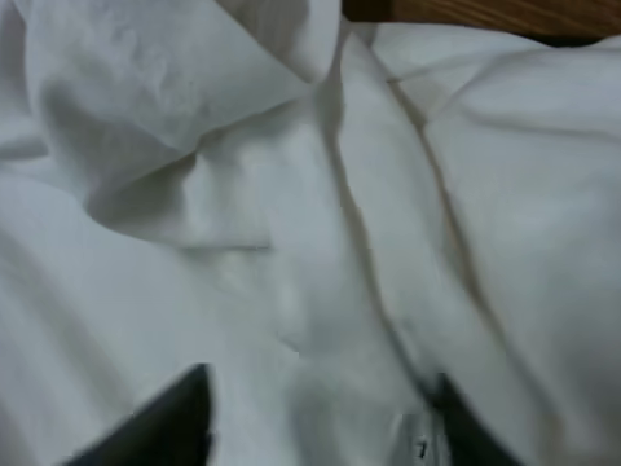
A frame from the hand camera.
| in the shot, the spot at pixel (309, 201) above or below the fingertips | above |
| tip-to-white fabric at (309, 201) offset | 0.007 metres to the left / 0.031 metres up / 0.036 metres forward |
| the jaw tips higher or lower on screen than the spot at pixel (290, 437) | higher |
